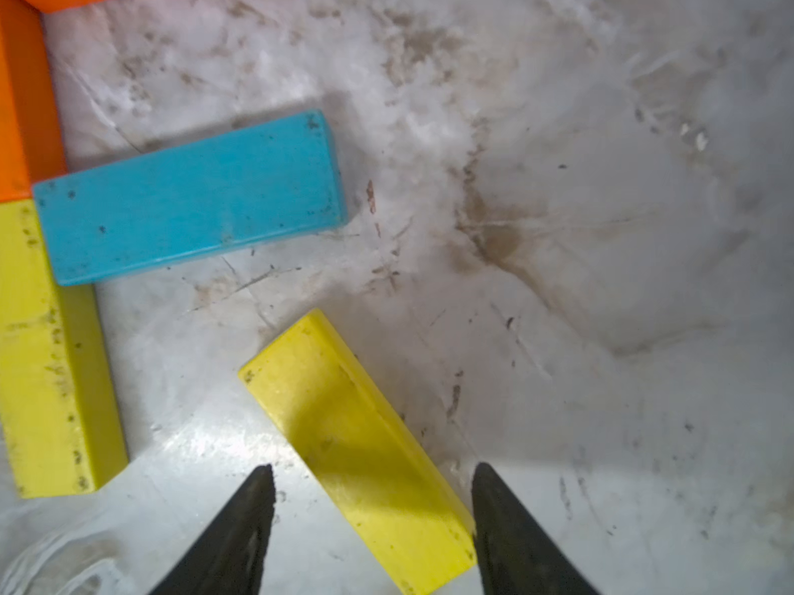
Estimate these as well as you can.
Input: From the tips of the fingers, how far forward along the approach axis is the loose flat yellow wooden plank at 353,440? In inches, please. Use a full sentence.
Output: Measured along the approach axis, the fingertips are short of the loose flat yellow wooden plank at 353,440 by 0.4 in.
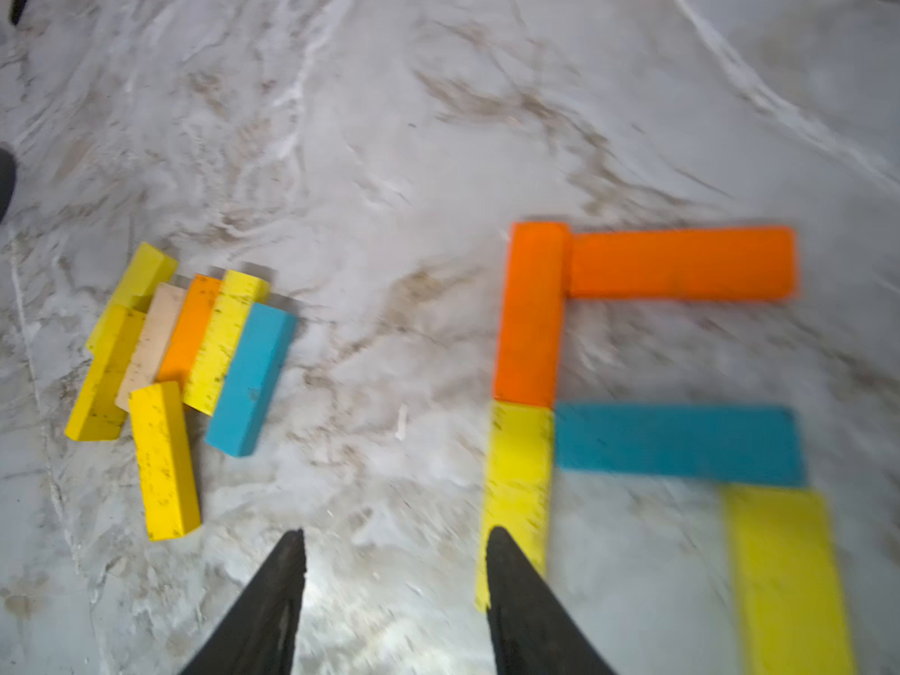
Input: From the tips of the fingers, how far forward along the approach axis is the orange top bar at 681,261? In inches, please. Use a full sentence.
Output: Measured along the approach axis, the fingertips are short of the orange top bar at 681,261 by 4.3 in.
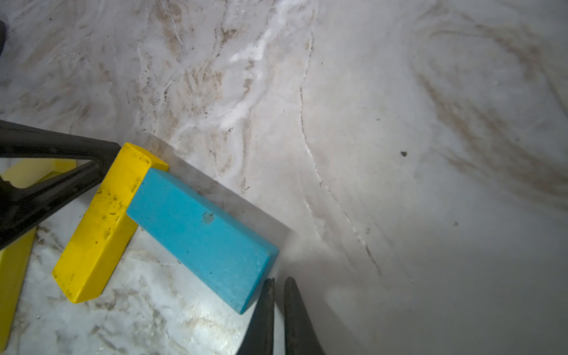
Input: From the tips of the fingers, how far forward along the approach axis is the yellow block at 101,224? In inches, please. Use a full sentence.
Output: Measured along the approach axis, the fingertips are short of the yellow block at 101,224 by 1.3 in.
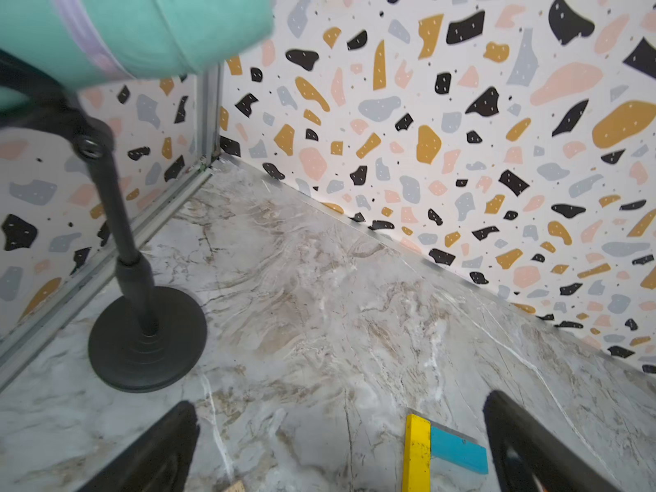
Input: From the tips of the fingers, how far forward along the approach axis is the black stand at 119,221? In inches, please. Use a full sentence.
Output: Measured along the approach axis, the fingertips are short of the black stand at 119,221 by 4.3 in.
